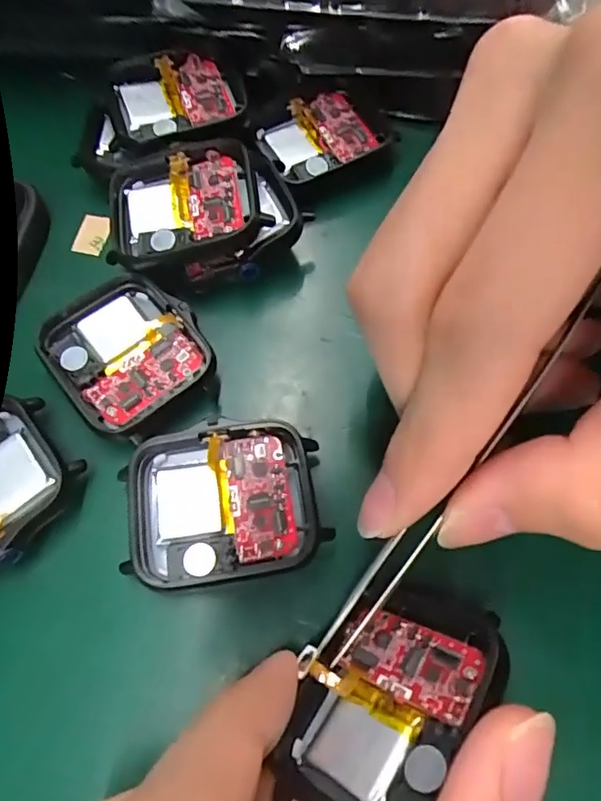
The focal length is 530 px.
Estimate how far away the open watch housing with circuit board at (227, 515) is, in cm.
12.8
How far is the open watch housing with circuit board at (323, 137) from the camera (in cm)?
17.9
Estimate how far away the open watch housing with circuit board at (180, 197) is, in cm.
15.5
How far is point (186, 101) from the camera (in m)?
0.169
